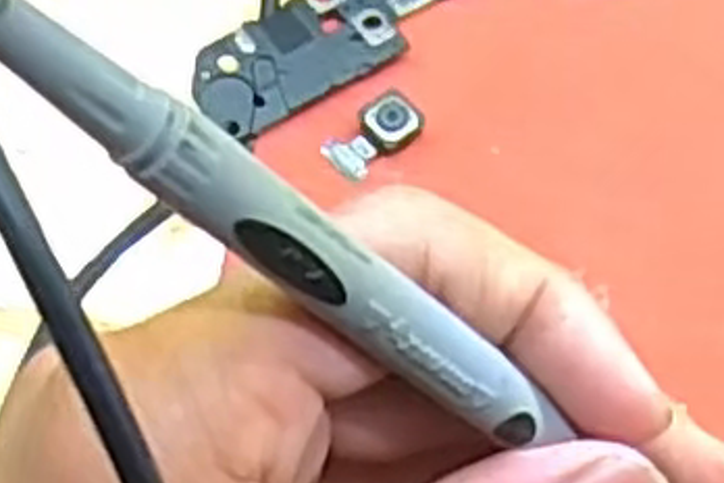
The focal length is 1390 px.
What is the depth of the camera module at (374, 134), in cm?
26.2
